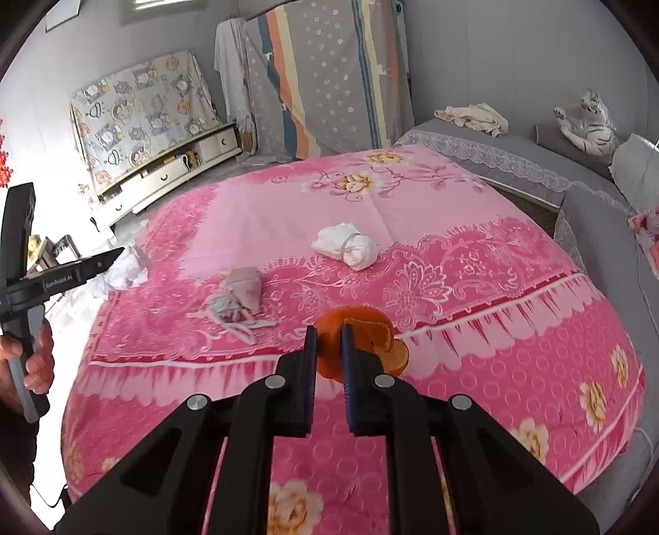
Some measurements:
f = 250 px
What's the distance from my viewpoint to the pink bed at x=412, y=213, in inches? 13.5
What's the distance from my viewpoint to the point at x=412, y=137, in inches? 46.5
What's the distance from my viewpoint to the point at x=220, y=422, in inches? 2.5
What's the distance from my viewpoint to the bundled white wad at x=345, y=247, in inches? 10.4
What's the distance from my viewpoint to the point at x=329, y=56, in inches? 57.1
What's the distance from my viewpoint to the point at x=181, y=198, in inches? 20.7
